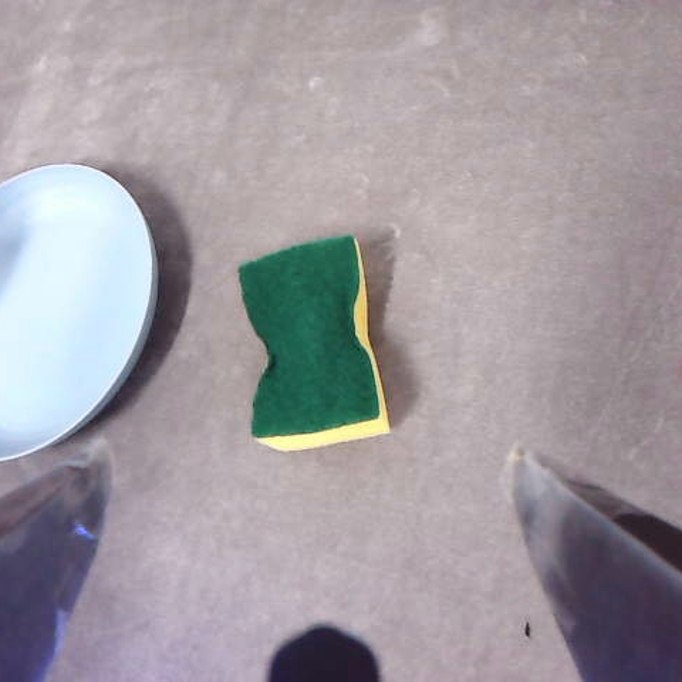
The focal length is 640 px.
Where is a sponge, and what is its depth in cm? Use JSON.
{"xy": [320, 397], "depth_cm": 30.5}
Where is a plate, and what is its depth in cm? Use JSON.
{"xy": [33, 311], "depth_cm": 43.2}
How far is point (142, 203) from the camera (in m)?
0.432
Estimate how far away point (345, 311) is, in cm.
31.5
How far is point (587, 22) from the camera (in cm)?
34.7
